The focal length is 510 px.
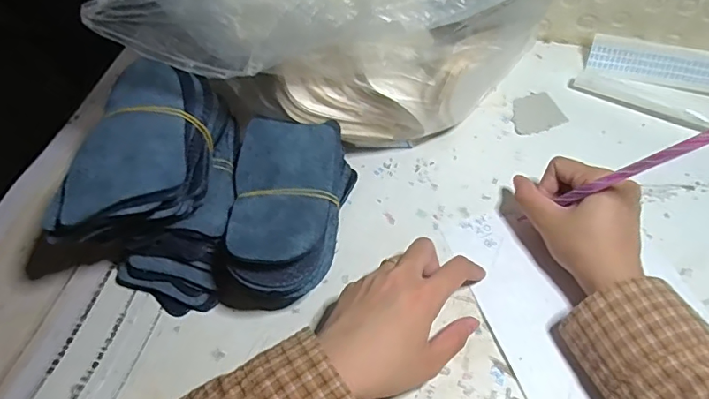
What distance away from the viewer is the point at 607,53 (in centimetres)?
50.0

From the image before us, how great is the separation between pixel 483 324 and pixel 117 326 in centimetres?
27.3

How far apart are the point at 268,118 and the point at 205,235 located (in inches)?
4.54

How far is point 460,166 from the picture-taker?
45.1cm

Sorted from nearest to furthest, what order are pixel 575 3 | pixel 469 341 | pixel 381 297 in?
1. pixel 381 297
2. pixel 469 341
3. pixel 575 3

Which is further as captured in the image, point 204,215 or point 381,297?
point 204,215

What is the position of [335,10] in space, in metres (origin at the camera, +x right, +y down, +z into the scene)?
(-0.013, -0.125, 0.334)

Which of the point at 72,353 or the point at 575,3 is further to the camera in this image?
the point at 575,3

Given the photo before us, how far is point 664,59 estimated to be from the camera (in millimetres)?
480

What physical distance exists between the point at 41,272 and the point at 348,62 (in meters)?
0.30

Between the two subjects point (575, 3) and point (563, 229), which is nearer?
point (563, 229)

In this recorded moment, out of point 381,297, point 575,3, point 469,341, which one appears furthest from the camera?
point 575,3

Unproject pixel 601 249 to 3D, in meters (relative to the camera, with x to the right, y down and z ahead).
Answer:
(0.167, 0.034, 0.342)

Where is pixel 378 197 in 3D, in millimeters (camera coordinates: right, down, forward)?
(21, -2, 437)

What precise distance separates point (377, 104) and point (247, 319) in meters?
0.19

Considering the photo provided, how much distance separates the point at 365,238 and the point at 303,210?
72mm

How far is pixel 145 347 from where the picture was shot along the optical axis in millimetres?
374

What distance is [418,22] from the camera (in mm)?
334

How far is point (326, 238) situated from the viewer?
363mm

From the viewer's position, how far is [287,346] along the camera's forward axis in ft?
1.01

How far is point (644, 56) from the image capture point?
1.599 ft

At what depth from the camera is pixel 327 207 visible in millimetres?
370

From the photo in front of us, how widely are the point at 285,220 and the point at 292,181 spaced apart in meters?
0.04
